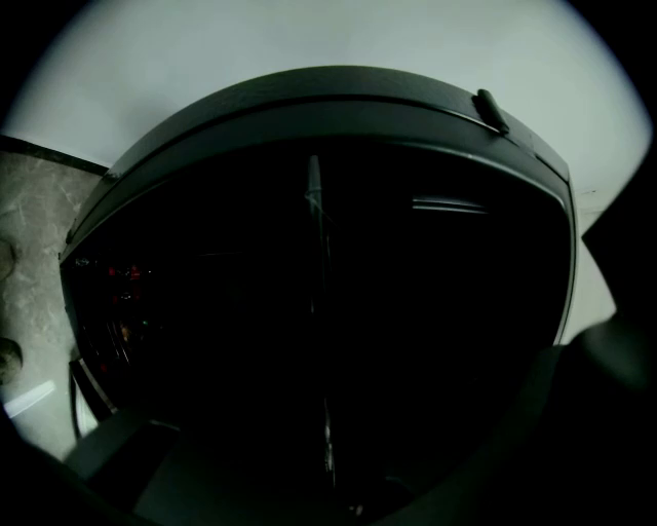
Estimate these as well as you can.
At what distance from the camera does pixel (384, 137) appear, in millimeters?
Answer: 30 millimeters
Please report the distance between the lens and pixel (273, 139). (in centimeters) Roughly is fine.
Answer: 3 centimeters
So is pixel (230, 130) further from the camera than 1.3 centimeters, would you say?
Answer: yes
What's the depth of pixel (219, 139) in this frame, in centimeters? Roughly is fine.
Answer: 3 centimeters
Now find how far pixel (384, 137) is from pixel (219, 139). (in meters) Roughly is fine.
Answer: 0.04 meters
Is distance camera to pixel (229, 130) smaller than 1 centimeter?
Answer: no
